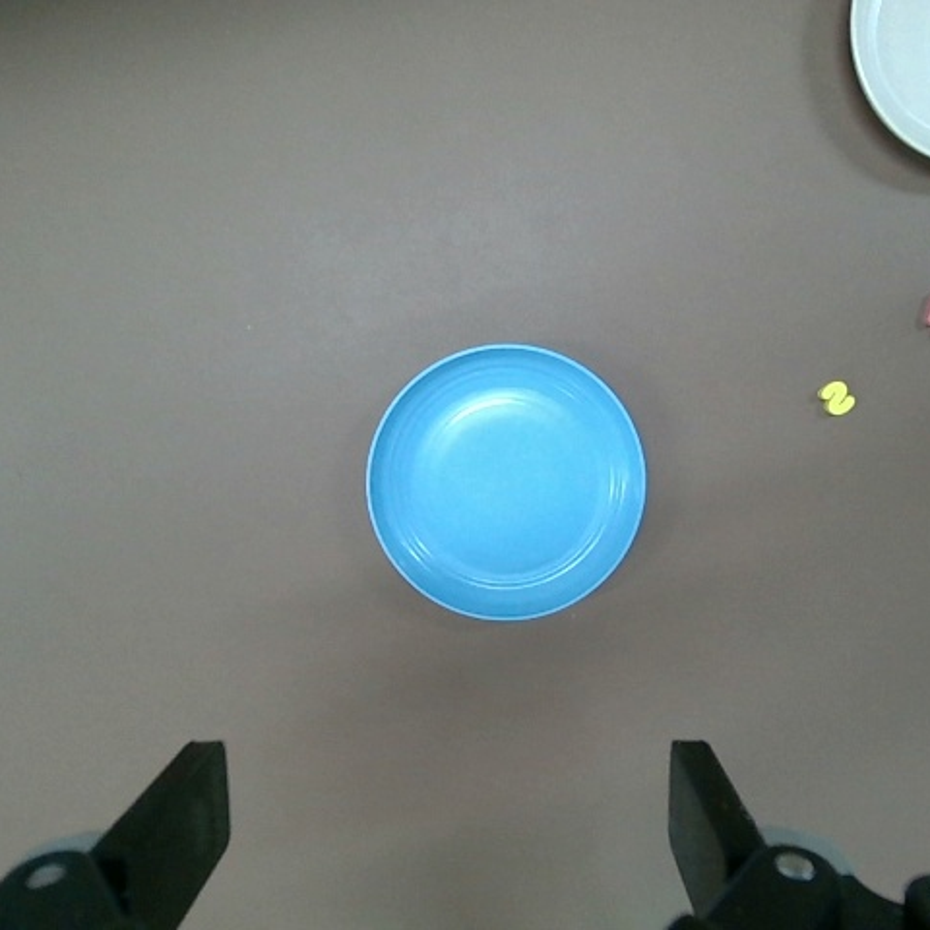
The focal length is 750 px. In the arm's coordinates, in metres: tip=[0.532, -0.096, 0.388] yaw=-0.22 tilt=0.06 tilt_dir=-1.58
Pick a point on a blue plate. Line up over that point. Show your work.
Blue plate: pixel (506, 473)
Where the gripper would land: (477, 481)
Error right in the picture ≈ 0.021 m
Error up in the picture ≈ 0.005 m
Picture right, in the arm's axes = (cos(yaw), sin(yaw)) = (cos(-0.22), sin(-0.22)) = (0.976, -0.218)
Picture up, in the arm's axes = (-sin(yaw), cos(yaw)) = (0.218, 0.976)
Move = error right × picture right + error up × picture up = 0.021 × (0.976, -0.218) + 0.005 × (0.218, 0.976) = (0.022, 0.000) m
Goal = tip + move = (0.532, -0.096) + (0.022, 0.000) = (0.554, -0.096) m
Length of the move = √(0.022² + 0.000²) = 0.022 m
Lined up before moving (within 0.02 m)? 0.022 ≥ 0.02, so no
